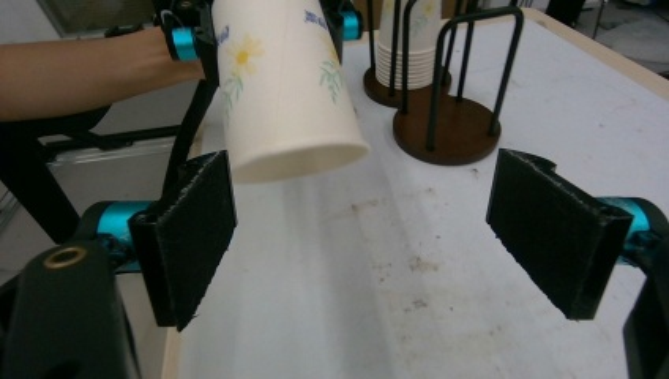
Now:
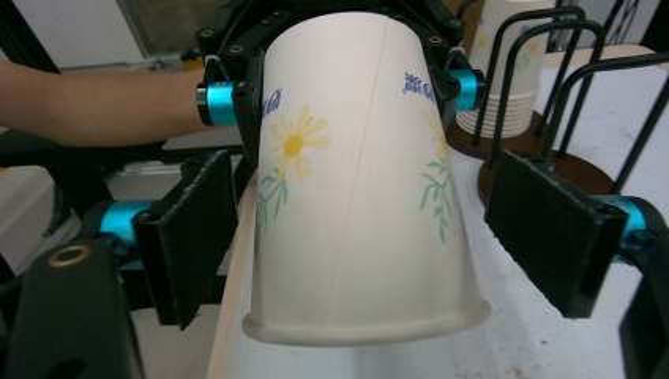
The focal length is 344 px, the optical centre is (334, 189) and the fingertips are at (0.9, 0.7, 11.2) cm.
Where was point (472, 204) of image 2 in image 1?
[389, 144]
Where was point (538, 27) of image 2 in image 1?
out of view
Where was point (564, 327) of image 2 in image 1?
[453, 225]
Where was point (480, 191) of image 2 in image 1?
[395, 135]
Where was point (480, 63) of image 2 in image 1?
[387, 23]
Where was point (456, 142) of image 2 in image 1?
[375, 94]
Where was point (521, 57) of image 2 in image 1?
[419, 17]
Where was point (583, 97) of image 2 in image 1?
[468, 46]
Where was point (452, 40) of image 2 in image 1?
out of view
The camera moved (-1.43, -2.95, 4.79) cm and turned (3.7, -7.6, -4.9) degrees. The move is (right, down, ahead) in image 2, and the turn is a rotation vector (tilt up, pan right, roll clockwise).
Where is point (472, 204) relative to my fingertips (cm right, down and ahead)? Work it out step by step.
In image 1: (389, 144)
Lens distortion: small
Without the rotation = (389, 144) rotated by (-3.7, 7.6, 4.9) degrees = (439, 172)
Parallax in x = 439 - 472 = -33 px
Pixels from centre = 439 - 334 = 105 px
Depth = (focal length * move right - pixels from centre * move ahead) / parallax = (344 * (-1.43) - 105 * 4.79) / (-33) = (-491.92 - 502.95) / (-33) = -994.87 / (-33) = 30.1 cm
Right of the camera = (x - centre x) * depth / focal length = (472 - 334) * 30.1 / 344 = 12.1 cm
Down from the camera = (y - centre y) * depth / focal length = (204 - 189) * 30.1 / 344 = 1.3 cm
From the fingertips = (right, down, depth) - fingertips = (12.1, 1.3, 30.1) - (0.9, 0.7, 11.2) = (11.2, 0.6, 18.9) cm
Would the fingertips close on that exact spot? no
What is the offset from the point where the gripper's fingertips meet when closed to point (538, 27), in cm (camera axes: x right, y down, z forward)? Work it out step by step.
In image 1: out of view, so can't triangulate
Estimated depth ~ 23.8 cm
Right of the camera ~ 14.3 cm
Down from the camera ~ -11.3 cm
From the fingertips = (right, down, depth) - fingertips = (14.3, -11.3, 23.8) - (0.9, 0.7, 11.2) = (13.4, -12.0, 12.6) cm
Would the fingertips close on that exact spot? no
